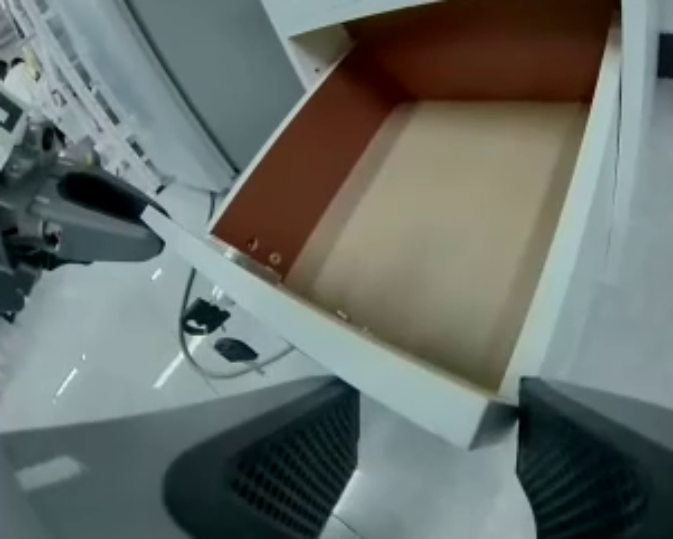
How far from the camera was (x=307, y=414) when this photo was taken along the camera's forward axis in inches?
3.80

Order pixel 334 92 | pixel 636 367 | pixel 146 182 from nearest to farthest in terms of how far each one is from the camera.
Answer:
pixel 636 367, pixel 334 92, pixel 146 182

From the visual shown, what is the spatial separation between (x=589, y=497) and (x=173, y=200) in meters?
1.03

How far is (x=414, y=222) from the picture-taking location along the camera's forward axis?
29.9cm

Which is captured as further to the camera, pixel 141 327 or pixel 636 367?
pixel 141 327

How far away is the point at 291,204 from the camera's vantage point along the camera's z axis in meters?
0.34

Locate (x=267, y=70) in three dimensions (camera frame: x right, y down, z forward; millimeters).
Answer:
(-162, -402, 643)

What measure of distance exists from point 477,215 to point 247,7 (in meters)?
0.63

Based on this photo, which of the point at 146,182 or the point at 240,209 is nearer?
the point at 240,209

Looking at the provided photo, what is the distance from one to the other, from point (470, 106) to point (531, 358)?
0.970 ft

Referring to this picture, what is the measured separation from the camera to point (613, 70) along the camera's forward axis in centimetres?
11.6

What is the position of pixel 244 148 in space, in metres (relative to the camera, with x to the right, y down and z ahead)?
(-0.195, -0.239, 0.679)

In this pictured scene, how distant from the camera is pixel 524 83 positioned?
0.818 ft

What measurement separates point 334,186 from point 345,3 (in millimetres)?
188

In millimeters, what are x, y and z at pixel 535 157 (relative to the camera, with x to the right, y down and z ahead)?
(169, -95, 245)

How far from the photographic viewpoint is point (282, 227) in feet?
1.14

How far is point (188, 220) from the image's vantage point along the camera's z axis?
2.595ft

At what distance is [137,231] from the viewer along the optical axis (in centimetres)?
23.7

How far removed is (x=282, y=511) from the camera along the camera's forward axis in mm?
89

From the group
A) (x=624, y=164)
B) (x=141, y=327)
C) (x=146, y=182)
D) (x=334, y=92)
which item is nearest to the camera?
(x=624, y=164)

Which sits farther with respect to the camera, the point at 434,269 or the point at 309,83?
the point at 309,83

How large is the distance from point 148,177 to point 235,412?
117.9 cm

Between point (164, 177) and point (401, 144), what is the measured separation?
944 mm
